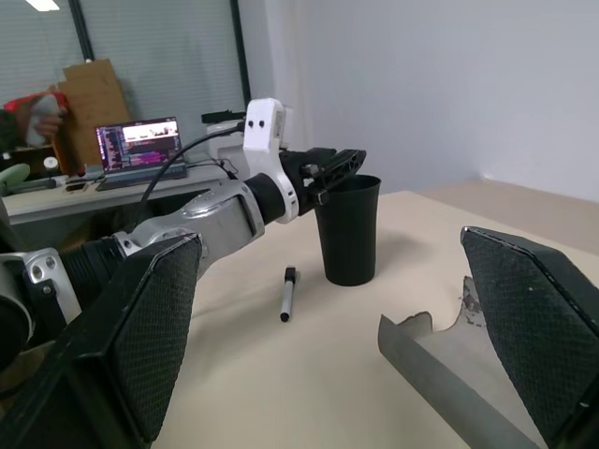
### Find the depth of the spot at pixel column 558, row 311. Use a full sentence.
The spot at pixel column 558, row 311 appears at a camera distance of 6.4 cm.

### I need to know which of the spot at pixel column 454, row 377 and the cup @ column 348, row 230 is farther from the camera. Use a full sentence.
Between the spot at pixel column 454, row 377 and the cup @ column 348, row 230, the object deeper in the scene is the cup @ column 348, row 230.

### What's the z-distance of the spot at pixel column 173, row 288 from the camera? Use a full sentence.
The photo places the spot at pixel column 173, row 288 at a depth of 8.0 cm.

